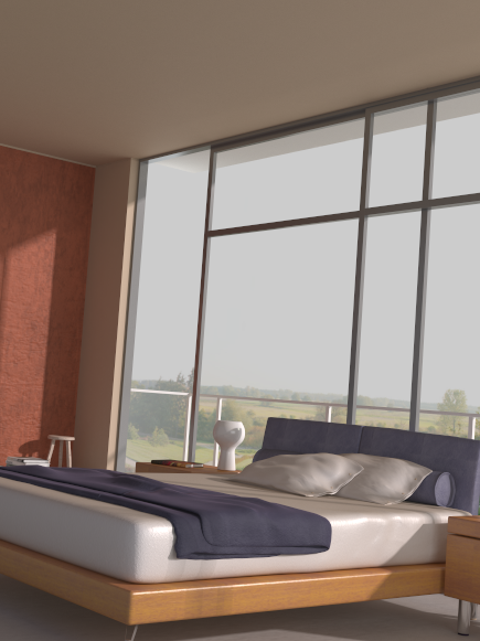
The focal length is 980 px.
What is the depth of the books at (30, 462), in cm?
838.4
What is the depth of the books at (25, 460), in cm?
839.1
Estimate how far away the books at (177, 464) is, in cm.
689.9
